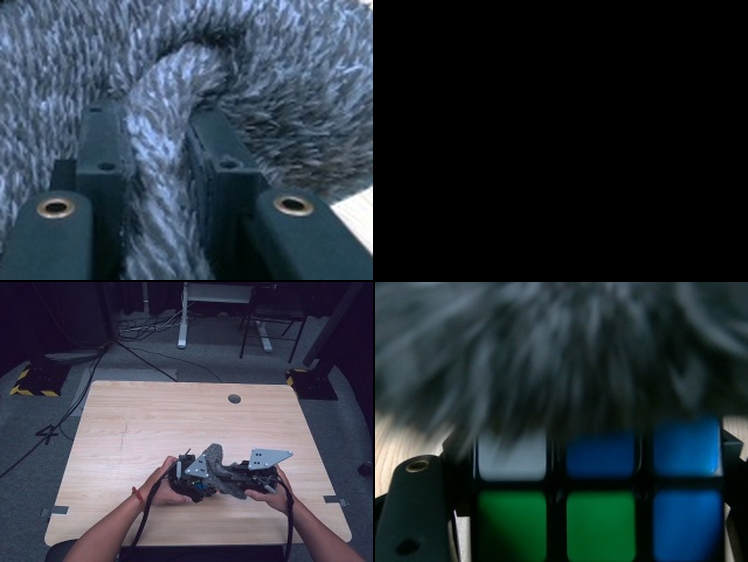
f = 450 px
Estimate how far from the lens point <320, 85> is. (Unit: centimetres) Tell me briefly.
Roughly 10.1 cm.
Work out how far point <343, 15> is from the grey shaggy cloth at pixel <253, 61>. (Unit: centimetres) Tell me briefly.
Around 2.4 cm.
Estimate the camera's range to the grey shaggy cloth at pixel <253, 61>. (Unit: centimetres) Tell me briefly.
The depth is 9.7 cm.
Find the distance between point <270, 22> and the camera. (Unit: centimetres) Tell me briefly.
9.7 cm from the camera.
